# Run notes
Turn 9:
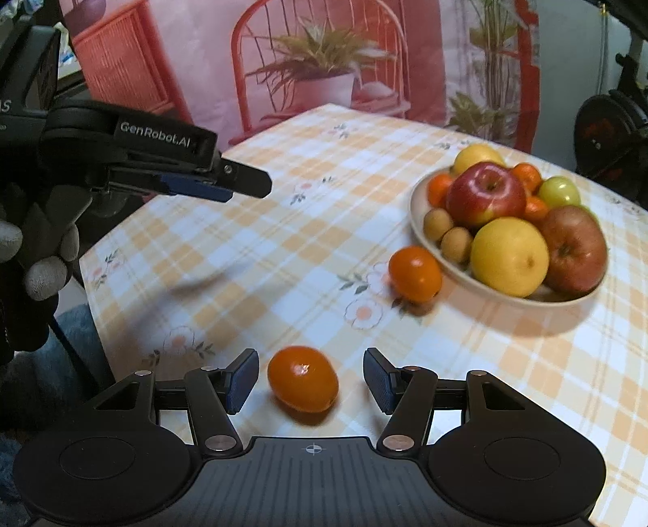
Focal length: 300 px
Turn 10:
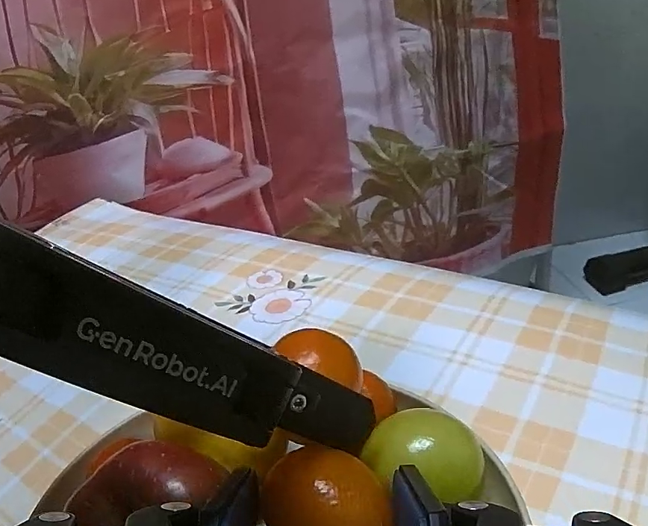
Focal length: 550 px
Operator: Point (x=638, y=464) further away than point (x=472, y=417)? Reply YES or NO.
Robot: NO.
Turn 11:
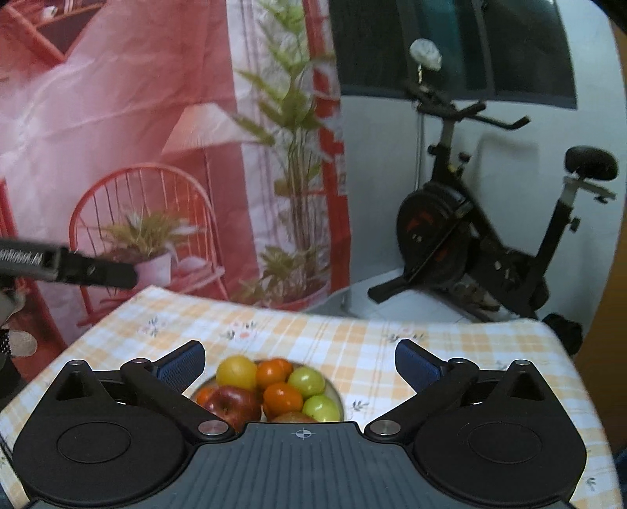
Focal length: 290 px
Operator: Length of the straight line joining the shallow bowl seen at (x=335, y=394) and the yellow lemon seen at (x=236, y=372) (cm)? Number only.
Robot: 12.1
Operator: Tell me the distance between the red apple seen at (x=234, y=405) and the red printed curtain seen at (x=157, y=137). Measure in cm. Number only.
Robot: 65.1
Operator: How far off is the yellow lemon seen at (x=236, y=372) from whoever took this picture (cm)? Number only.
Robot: 33.3
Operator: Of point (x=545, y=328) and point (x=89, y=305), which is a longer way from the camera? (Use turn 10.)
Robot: point (x=545, y=328)
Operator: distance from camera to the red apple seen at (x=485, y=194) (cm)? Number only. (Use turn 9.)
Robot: 19.2
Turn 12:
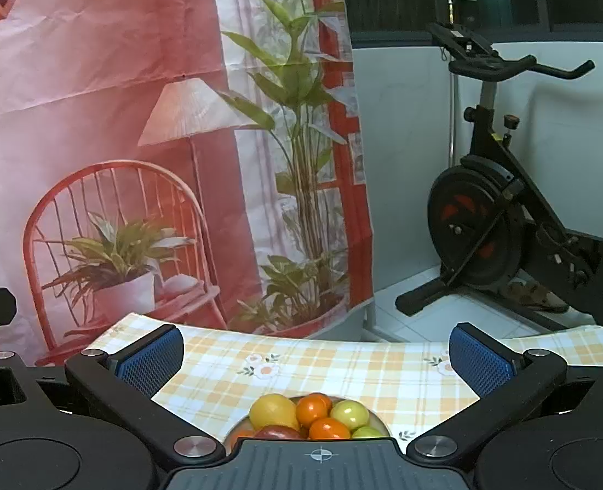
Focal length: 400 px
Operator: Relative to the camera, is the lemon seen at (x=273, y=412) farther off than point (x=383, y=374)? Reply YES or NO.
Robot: NO.
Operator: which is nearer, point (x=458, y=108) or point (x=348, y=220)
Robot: point (x=348, y=220)
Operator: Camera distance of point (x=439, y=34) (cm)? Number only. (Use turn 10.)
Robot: 73.0
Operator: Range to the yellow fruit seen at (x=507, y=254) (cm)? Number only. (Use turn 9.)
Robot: 15.5
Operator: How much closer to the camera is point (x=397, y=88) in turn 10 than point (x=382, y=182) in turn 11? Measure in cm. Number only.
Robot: 67.8
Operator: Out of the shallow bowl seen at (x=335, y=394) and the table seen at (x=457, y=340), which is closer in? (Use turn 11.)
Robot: shallow bowl
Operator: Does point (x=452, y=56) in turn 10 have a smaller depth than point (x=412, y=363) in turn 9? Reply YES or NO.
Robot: NO.
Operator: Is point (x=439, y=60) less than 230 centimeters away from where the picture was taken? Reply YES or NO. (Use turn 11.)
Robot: YES.
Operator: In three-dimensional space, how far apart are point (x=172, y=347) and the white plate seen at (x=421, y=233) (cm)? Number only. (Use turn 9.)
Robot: 21.8
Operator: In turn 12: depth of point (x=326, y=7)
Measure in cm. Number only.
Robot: 94.0
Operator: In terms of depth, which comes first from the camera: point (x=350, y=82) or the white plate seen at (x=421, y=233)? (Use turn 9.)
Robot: white plate seen at (x=421, y=233)
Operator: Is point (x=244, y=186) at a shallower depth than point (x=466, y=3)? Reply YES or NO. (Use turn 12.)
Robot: YES.
